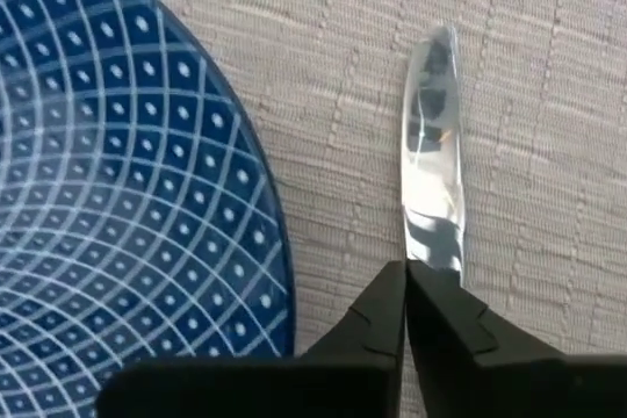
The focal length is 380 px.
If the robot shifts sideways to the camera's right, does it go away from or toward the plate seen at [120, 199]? away from
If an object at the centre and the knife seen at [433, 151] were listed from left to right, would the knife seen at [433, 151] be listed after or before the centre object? after
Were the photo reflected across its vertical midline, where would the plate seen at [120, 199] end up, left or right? right
